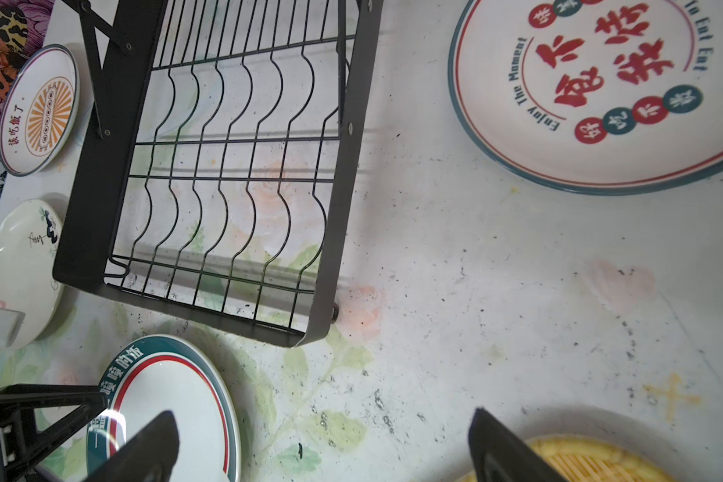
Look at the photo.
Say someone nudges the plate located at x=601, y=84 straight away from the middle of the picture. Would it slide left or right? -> right
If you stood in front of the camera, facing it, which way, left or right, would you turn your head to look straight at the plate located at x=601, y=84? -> left
